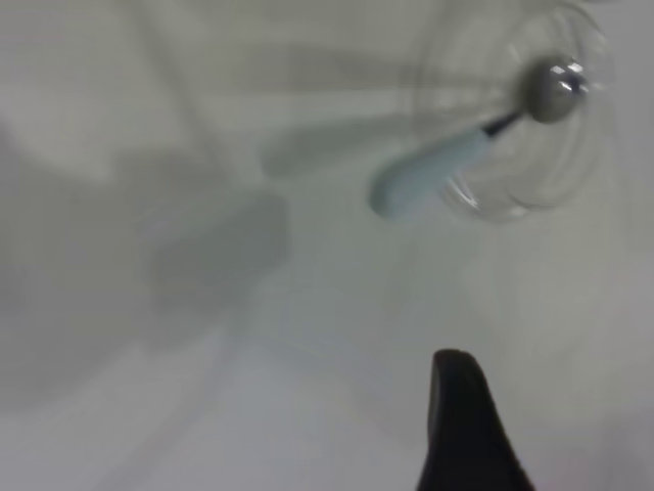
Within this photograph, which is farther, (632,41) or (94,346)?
(632,41)

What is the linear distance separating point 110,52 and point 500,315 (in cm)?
20.3

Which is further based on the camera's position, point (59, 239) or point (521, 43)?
point (521, 43)

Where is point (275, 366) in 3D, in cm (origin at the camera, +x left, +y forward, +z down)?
(2.1, 22.4, 4.1)

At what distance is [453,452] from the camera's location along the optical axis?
0.279 ft

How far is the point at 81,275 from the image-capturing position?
0.581ft

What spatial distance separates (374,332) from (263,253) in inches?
2.53

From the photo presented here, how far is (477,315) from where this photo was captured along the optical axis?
0.932 ft

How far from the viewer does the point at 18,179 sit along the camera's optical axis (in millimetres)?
163

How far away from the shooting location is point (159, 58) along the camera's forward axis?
0.18 m

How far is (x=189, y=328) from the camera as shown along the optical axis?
0.20 metres

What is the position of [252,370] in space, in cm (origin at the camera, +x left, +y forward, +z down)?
(2.8, 21.9, 4.1)

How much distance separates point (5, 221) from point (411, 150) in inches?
5.52

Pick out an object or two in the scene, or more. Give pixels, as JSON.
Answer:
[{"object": "spoon handle", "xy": [429, 174]}]

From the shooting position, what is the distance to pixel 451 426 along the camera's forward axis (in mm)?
93

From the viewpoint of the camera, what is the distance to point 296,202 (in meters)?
0.21

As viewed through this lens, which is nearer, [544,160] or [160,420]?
[160,420]

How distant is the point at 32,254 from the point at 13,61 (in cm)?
4.9
